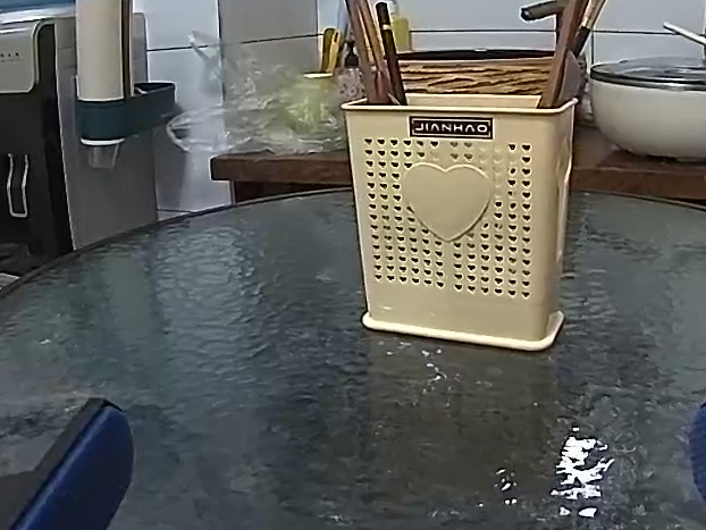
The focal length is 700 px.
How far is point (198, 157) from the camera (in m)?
1.20
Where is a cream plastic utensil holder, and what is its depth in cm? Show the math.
Position in the image: (456, 179)
Endpoints: (444, 338), (459, 95)
Apparent size = √((459 - 444)² + (338 - 95)²) = 243 px
Physical size ≈ 16.1 cm
Depth = focal length · physical size / apparent size = 700 · 16.1 / 243 = 46.4 cm
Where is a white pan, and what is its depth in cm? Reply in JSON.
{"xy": [652, 108], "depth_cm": 93.3}
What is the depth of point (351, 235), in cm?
70.4
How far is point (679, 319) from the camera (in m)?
0.48
